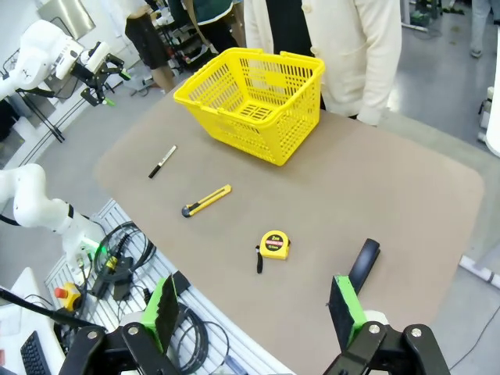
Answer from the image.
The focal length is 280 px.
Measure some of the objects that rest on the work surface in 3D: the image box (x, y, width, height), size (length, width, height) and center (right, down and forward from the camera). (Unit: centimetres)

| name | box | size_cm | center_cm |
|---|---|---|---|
| black handheld object | [348, 238, 32, 57] | [9.5, 3.2, 5.6] | [21.2, 14.9, 48.6] |
| yellow tape measure | [255, 230, 36, 43] | [8.4, 6.6, 2.4] | [4.5, 13.0, 58.7] |

